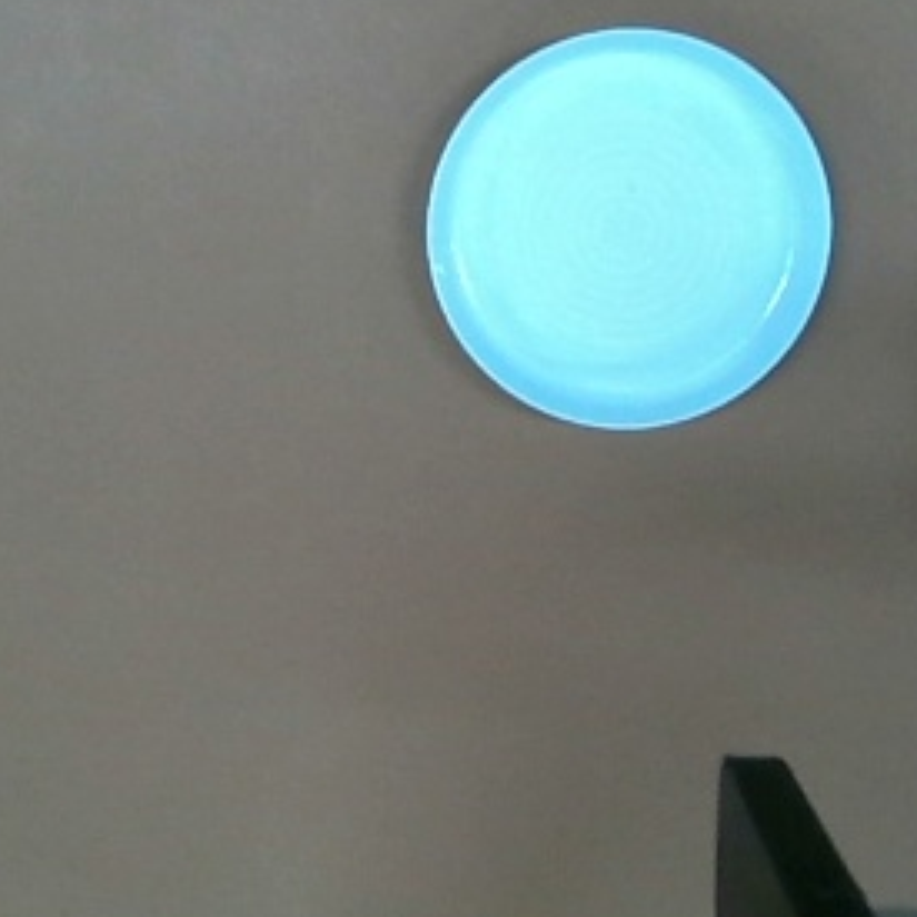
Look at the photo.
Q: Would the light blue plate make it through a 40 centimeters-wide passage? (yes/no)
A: yes
